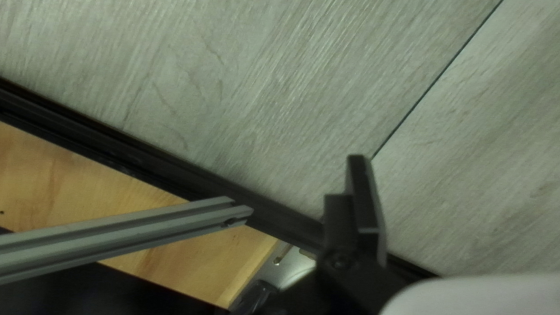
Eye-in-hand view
> From the camera, how far is the black table rail at (128,165)? Round it.
36 centimetres
> Work out how far the wooden board at (60,172) is from the camera's viewpoint. Round it.
39 centimetres
> Give me the direct distance from the grey metal bar at (77,239) to the point at (230,288). Round it.
21 centimetres
> Report the depth value at the point at (212,203). Round it.
36 centimetres
